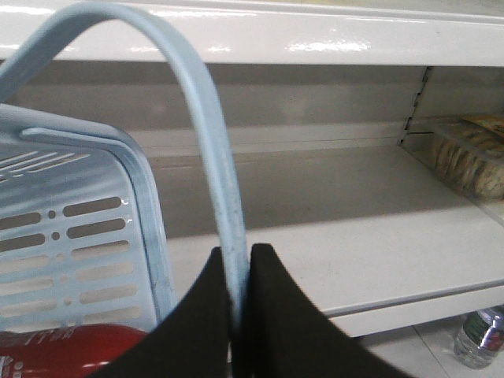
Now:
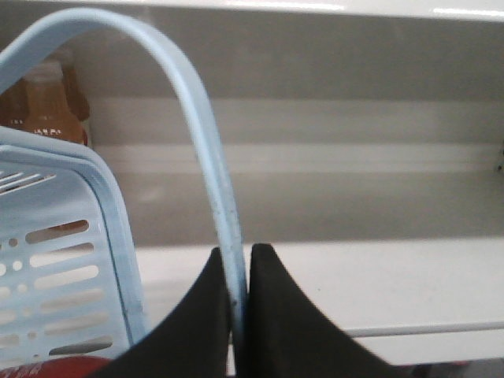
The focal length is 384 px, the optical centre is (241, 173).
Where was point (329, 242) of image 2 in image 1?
[248, 231]
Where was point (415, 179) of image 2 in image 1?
[330, 155]
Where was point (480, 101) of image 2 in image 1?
[389, 80]
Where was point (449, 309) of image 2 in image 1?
[350, 290]
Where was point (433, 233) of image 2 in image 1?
[342, 213]
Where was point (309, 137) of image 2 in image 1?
[230, 117]
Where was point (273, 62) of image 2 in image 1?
hidden
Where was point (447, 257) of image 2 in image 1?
[352, 238]
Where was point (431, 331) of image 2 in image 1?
[334, 314]
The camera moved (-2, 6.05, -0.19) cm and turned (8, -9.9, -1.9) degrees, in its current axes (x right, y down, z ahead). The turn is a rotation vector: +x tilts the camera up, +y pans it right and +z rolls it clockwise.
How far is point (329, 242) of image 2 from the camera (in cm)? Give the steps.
Match in image 1: (248, 231)
Lens distortion: small
Without the rotation = (248, 231) rotated by (-8, 9.9, 1.9) degrees = (314, 290)
Parallax in y = 290 - 242 = 48 px
Pixels from centre = 290 - 173 = 117 px
Depth = (focal length × move down - pixels from centre × move ahead) / parallax = (384 × 6.05 - 117 × (-0.19)) / 48 = (2323.2 - (-22.23)) / 48 = 2345.43 / 48 = 48.9 cm
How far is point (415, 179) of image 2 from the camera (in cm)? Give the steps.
Match in image 1: (330, 155)
Lens distortion: small
Without the rotation = (330, 155) rotated by (-8, 9.9, 1.9) degrees = (404, 214)
Parallax in y = 214 - 179 = 35 px
Pixels from centre = 214 - 173 = 41 px
Depth = (focal length × move down - pixels from centre × move ahead) / parallax = (384 × 6.05 - 41 × (-0.19)) / 35 = (2323.2 - (-7.79)) / 35 = 2330.99 / 35 = 66.6 cm
